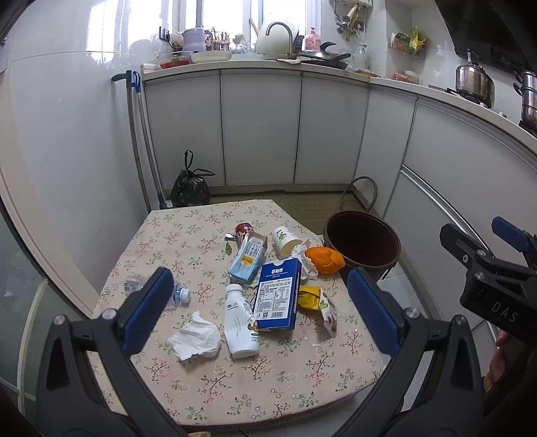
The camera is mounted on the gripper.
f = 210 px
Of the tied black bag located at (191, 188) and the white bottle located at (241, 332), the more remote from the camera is the tied black bag.
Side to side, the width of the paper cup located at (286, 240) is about 2.2 inches.
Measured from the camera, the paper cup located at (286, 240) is 19.9 inches away.
